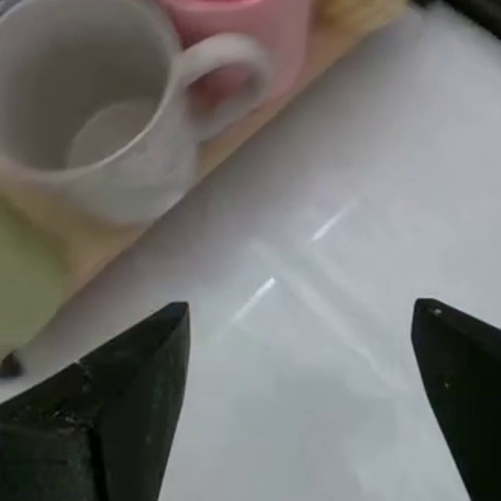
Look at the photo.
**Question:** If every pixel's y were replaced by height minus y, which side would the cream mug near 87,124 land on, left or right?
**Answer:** left

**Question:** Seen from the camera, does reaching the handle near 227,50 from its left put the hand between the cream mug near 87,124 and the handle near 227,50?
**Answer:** yes

